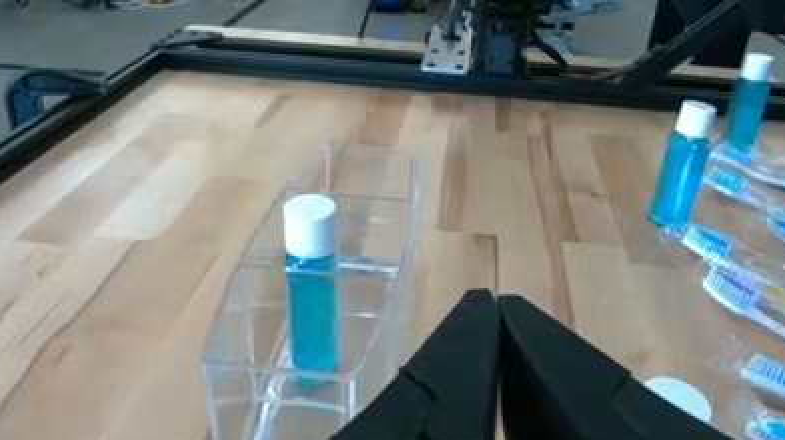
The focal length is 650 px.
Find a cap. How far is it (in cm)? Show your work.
Position in the image: (313, 209)
Edge pixels: (310, 195), (310, 257)
Span in pixels = 257 - 195 = 62 px
Physical span ≈ 2.7 cm
Depth = focal length × physical span / span in pixels = 650 × 2.7 / 62 = 28.3 cm
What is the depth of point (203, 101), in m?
0.64
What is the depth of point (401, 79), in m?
0.71
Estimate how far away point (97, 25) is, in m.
3.35
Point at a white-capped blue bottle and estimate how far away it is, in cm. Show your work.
Position in the image: (747, 101)
Edge pixels: (737, 149), (760, 54)
Span in pixels = √((760 - 737)² + (149 - 54)²) = 98 px
Physical span ≈ 9.0 cm
Depth = focal length × physical span / span in pixels = 650 × 9.0 / 98 = 59.7 cm
